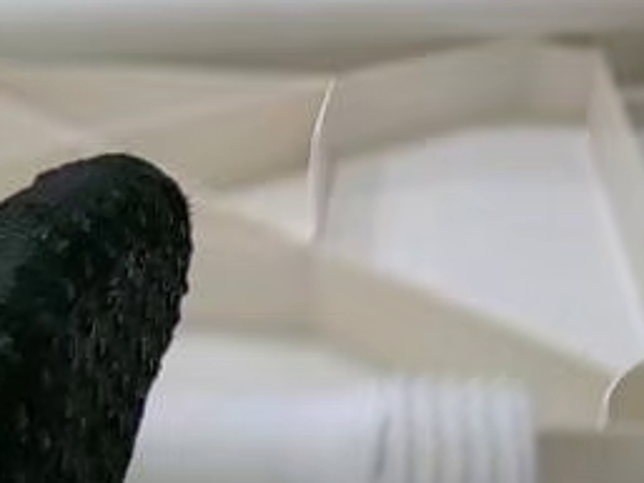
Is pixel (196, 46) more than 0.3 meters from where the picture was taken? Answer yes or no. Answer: Yes
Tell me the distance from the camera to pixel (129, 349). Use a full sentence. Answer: The depth at pixel (129, 349) is 0.093 meters.
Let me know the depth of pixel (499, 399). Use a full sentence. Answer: Pixel (499, 399) lies at roughly 0.203 meters from the camera.
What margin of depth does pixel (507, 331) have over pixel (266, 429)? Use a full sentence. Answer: Along the optical axis, pixel (507, 331) is offset behind pixel (266, 429) by 0.052 meters.
